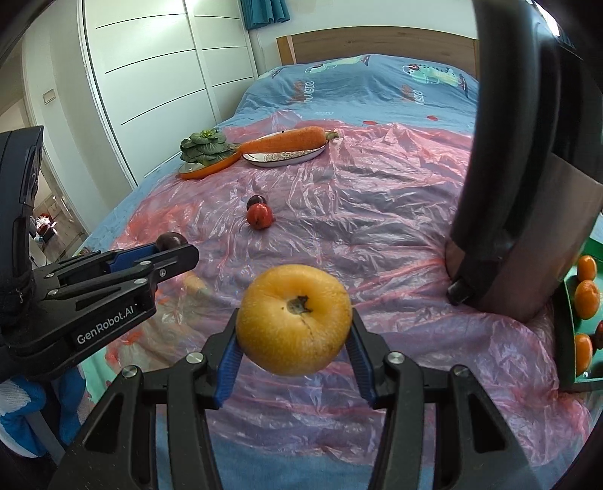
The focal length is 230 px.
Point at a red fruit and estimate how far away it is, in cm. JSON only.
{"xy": [260, 218], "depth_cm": 28.0}
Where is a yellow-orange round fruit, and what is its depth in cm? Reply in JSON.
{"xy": [294, 319], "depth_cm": 8.7}
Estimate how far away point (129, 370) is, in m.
0.062
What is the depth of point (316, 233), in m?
0.261
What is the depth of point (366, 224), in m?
0.251
